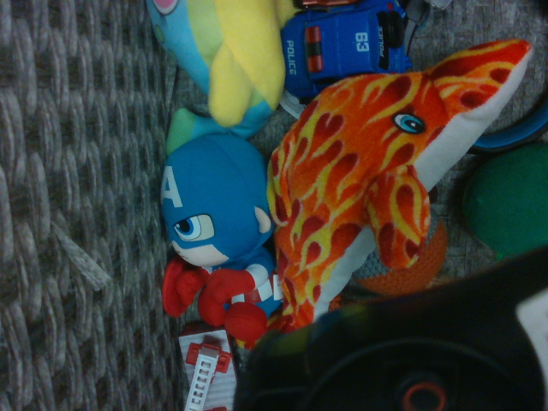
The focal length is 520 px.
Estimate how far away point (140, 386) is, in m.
0.374
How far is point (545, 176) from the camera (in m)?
0.344
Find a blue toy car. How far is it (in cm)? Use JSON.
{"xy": [348, 52], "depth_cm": 34.6}
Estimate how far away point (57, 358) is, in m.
0.265
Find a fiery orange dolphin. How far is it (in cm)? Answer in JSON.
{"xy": [369, 163], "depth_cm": 31.1}
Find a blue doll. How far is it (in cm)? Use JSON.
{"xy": [214, 193], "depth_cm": 35.6}
